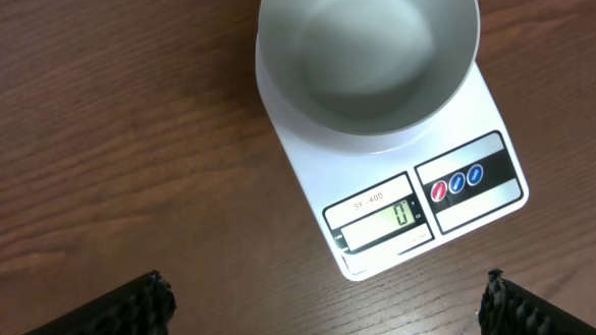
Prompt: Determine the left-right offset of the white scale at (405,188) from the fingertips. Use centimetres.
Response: Right: 5.6 cm

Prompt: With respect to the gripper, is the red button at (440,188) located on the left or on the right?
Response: Right

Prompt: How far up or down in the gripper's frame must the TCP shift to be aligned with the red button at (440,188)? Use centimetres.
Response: Down: 3.9 cm

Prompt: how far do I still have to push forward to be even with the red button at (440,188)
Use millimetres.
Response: 143 mm

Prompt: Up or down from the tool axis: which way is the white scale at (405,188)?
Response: Down

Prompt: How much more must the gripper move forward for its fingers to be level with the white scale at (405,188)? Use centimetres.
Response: 14.2 cm

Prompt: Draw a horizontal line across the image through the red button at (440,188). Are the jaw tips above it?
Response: No

